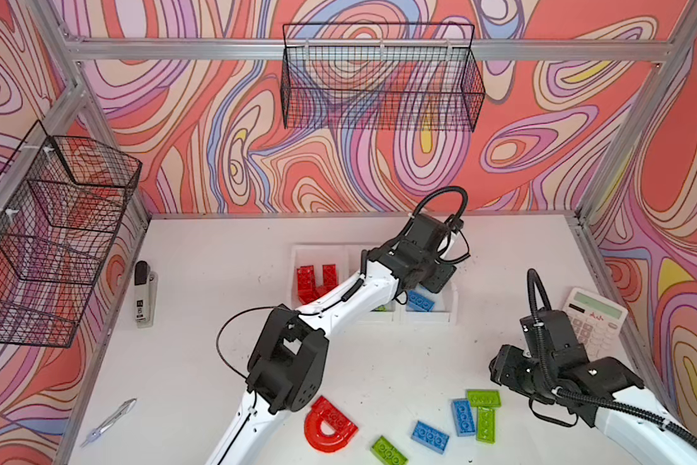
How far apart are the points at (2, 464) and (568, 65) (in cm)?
129.0
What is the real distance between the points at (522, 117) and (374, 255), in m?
0.582
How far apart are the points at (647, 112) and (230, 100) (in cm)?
93.1
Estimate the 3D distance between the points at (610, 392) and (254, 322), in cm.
44.9
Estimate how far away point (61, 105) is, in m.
0.902
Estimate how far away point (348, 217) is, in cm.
129.3
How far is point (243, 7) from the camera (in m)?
0.892
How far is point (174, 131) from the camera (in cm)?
108.8
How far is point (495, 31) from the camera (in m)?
0.938
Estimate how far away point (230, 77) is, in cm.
99.4
